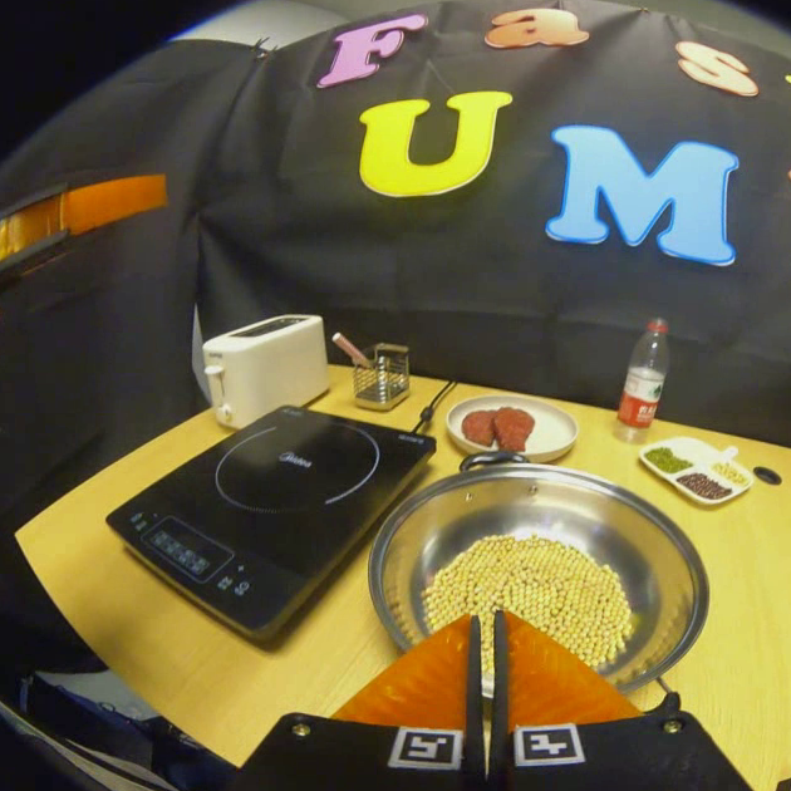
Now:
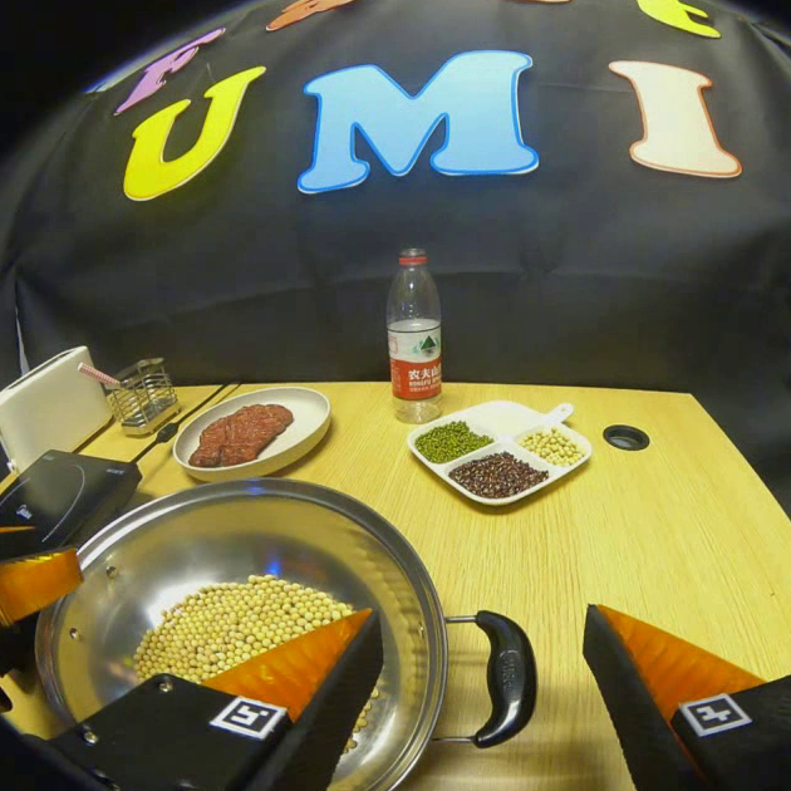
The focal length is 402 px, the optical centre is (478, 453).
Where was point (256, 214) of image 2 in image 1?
[500, 241]
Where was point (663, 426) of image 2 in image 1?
[789, 472]
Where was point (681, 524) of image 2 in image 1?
out of view
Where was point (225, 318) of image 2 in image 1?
[460, 326]
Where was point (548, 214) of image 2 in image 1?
[738, 305]
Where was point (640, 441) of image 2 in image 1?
[775, 479]
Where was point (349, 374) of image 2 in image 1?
[560, 395]
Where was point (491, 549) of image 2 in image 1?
[708, 531]
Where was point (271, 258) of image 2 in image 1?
[519, 287]
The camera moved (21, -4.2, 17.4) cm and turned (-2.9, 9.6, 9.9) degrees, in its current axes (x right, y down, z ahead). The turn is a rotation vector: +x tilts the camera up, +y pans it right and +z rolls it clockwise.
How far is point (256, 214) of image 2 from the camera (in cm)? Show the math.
Same point in image 1: (500, 241)
Lens distortion: too large to triangulate
Estimated depth ≈ 43.0 cm
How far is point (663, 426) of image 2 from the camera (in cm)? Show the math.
Same point in image 1: (789, 472)
Lens distortion: too large to triangulate
Estimated depth ≈ 46.3 cm
